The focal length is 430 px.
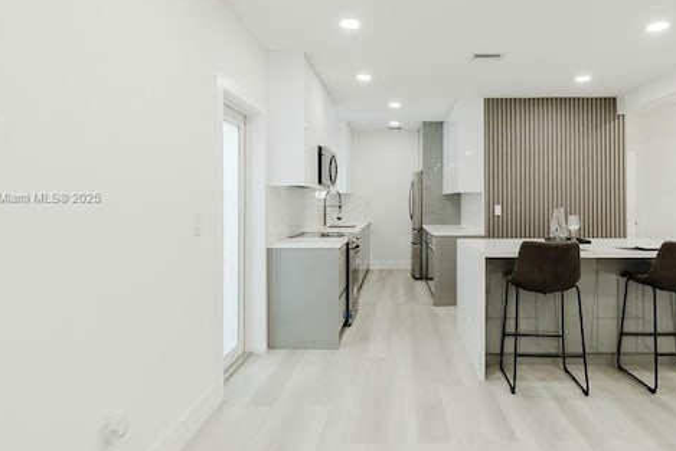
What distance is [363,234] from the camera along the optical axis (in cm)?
656

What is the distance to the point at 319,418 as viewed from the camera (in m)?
2.63

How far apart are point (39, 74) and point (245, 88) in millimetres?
1917

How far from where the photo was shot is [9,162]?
1.33 metres

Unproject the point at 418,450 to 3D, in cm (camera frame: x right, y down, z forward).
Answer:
(42, 114, 226)

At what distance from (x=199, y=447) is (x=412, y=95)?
4.28 metres

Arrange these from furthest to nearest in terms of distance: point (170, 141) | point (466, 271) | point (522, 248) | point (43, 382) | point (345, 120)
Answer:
point (345, 120) → point (466, 271) → point (522, 248) → point (170, 141) → point (43, 382)

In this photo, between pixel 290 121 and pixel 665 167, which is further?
pixel 665 167

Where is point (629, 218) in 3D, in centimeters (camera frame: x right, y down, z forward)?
(416, -10, 586)

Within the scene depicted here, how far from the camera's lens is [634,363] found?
10.7 feet

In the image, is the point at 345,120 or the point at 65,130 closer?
the point at 65,130

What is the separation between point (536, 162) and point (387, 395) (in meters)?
3.78

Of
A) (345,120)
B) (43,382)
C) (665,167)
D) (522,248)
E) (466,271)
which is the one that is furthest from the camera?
(345,120)

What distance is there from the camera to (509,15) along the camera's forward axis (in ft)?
9.44

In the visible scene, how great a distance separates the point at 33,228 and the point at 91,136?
1.31ft

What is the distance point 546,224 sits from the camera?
534cm

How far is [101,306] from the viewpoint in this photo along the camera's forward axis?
1740 mm

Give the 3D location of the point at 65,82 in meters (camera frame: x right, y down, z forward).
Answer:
(-0.91, -0.48, 1.51)

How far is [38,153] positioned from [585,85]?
5.13 metres

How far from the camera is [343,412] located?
8.80 ft

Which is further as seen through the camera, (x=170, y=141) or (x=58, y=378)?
(x=170, y=141)

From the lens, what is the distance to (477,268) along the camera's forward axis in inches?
124

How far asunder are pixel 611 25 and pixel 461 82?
1756 mm
